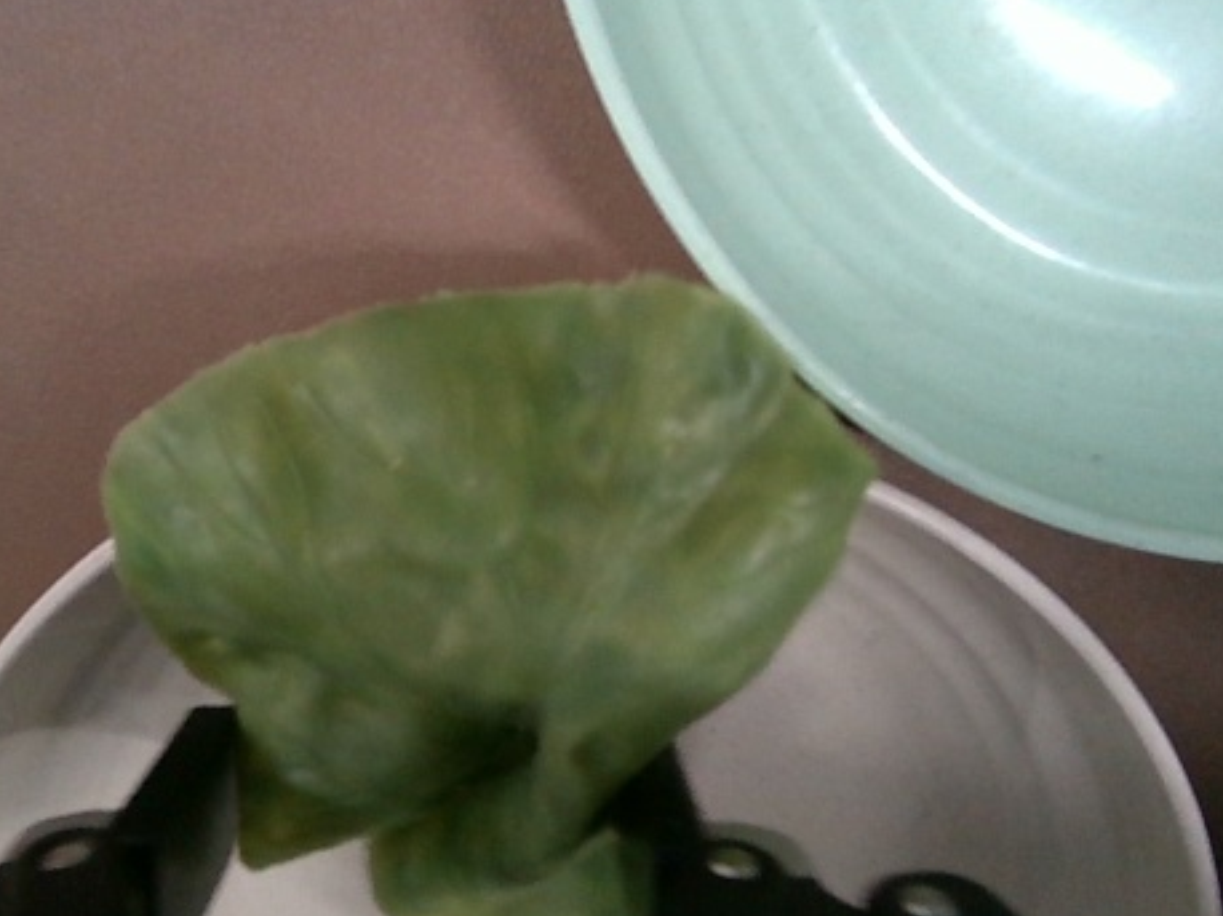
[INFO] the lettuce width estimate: 76 millimetres
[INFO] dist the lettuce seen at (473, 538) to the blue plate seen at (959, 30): 85 millimetres
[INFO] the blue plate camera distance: 126 millimetres
